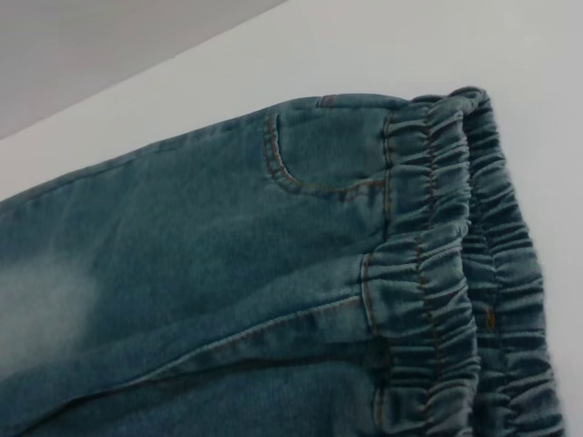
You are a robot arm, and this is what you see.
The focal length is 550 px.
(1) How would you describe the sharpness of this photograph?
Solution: The photograph is somewhat soft and lacks crisp detail.
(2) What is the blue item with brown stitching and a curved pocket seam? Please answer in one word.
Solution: Jeans
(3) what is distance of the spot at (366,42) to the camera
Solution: 370 mm
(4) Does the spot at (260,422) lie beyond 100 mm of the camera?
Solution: yep
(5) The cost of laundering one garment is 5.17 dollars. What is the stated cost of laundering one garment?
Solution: The stated cost of laundering one garment is 5.17 dollars.
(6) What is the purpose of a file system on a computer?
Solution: A file system organises how data is stored on and retrieved from a storage device.
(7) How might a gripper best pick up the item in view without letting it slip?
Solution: It should pinch a thick fold of the fabric firmly and lift slowly.
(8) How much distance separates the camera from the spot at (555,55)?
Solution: 297 mm
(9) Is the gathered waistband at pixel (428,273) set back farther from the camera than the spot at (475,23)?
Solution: nope
